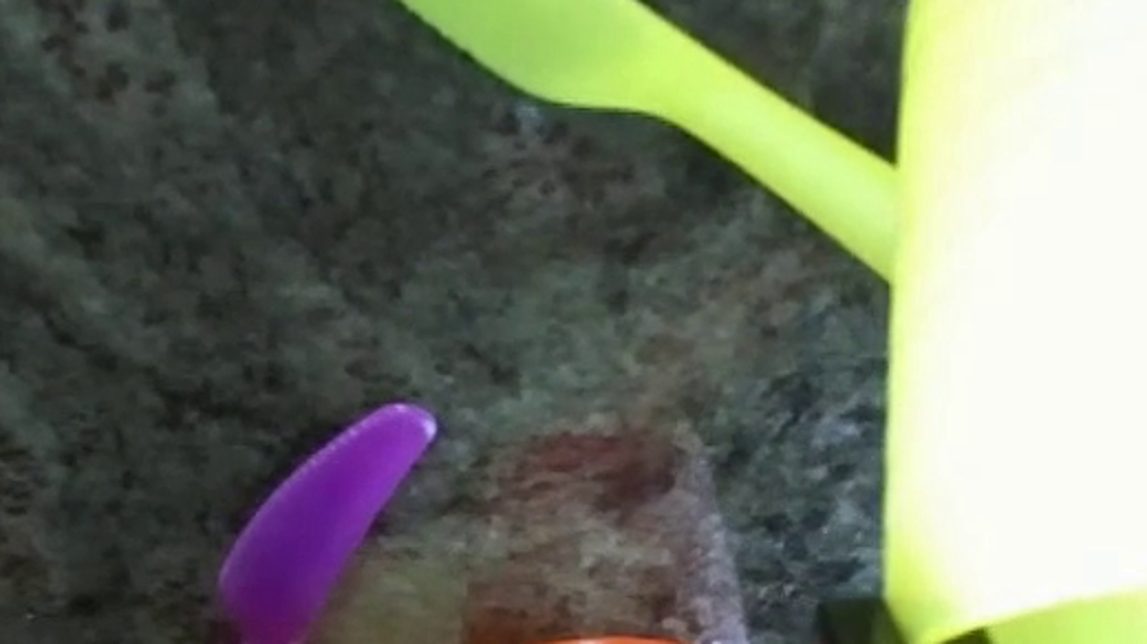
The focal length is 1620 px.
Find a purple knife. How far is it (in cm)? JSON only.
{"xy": [294, 570], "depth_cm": 33.1}
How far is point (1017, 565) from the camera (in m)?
0.15
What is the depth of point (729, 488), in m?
0.32
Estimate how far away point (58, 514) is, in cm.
31.6
